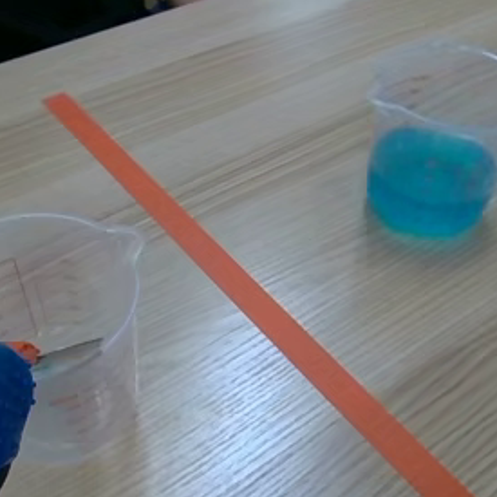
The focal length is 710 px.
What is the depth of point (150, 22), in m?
0.583
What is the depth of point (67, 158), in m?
0.471
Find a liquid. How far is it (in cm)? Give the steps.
Location: (429, 178)
Opposite edges: (370, 170), (490, 197)
Size in pixels = √((490 − 370)² + (197 − 170)²) = 123 px
Real size ≈ 7.4 cm
Depth = focal length × real size ÷ size in pixels = 710 × 7.4 ÷ 123 = 42.7 cm
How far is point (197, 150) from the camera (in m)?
0.482
